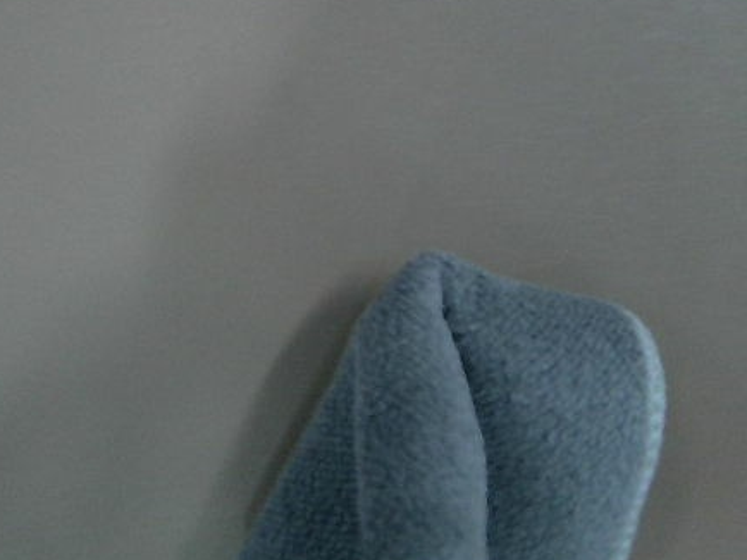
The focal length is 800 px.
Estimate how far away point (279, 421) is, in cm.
19.0
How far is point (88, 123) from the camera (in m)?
0.189
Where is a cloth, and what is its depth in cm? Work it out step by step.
Location: (477, 443)
Edges: (319, 410), (638, 508)
Span in the image = sqrt((638 - 319)^2 + (508 - 410)^2) = 334 px
Real span: about 7.0 cm
Distance from the camera = focal length * real span / span in the image = 800 * 7.0 / 334 = 16.8 cm
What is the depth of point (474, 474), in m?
0.151
